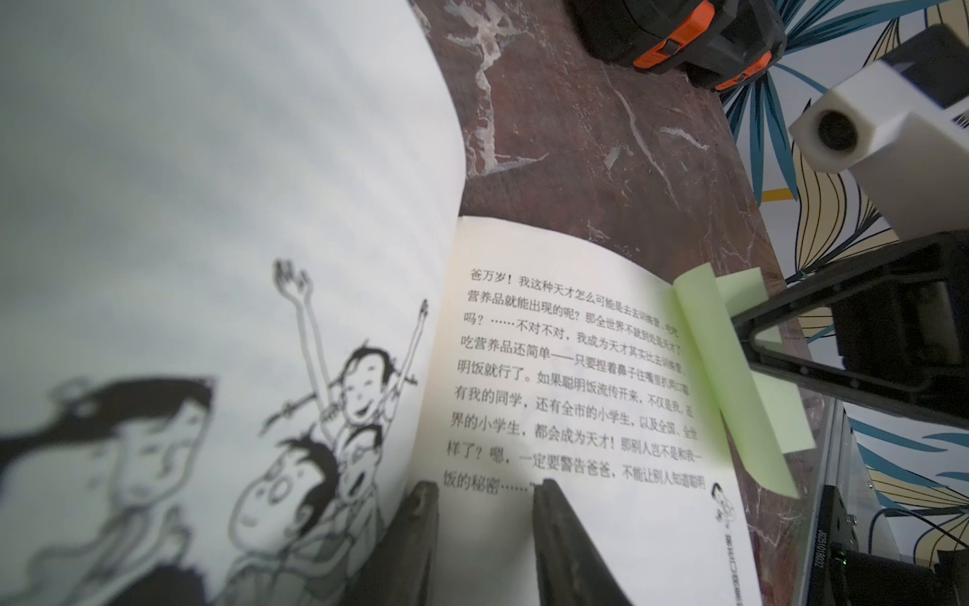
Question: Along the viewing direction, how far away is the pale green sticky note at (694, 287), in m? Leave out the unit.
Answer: 0.157

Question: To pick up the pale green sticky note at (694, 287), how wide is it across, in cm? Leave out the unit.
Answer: 1.8

